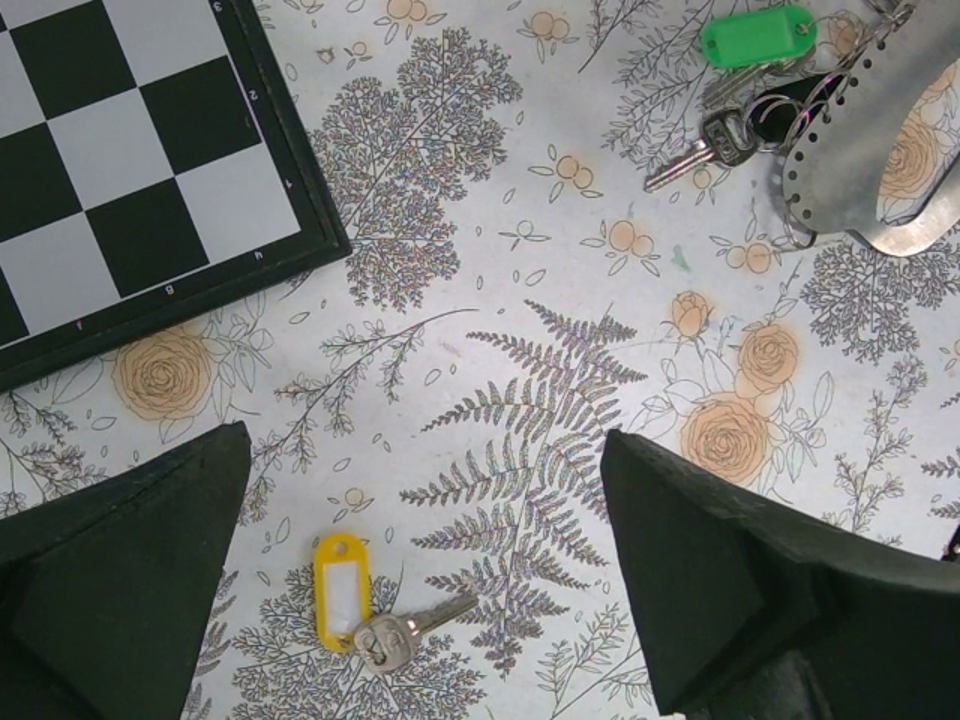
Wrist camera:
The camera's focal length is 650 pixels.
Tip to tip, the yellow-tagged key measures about 48 mm.
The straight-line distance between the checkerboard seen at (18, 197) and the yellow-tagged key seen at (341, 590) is 193 mm.
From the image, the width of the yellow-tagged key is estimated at 22 mm.
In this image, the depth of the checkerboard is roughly 235 mm.
